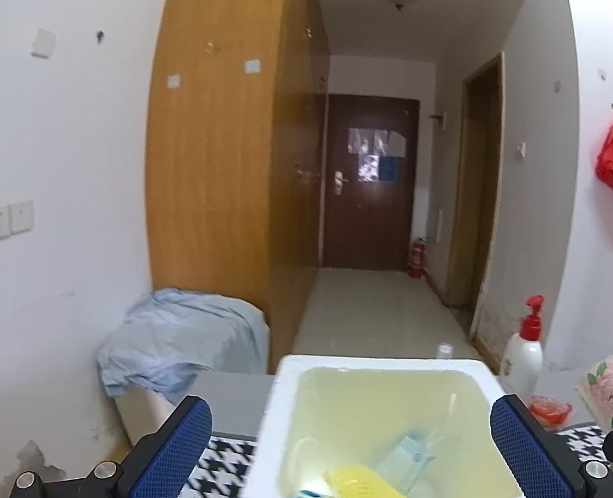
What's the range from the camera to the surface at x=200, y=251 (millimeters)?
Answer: 1430
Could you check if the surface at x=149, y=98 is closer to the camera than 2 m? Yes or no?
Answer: Yes
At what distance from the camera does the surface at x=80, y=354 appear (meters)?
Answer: 0.953
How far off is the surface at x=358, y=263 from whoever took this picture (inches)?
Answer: 154.9
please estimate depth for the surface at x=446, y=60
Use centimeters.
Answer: 295.4
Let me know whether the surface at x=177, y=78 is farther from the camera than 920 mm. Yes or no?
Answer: Yes
